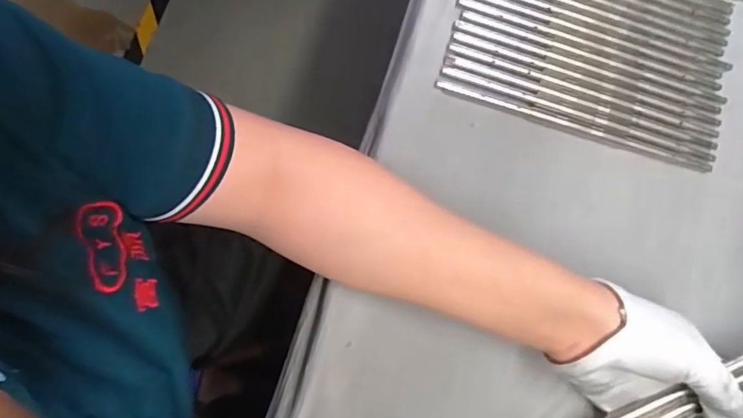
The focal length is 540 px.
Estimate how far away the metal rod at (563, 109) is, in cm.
41.0
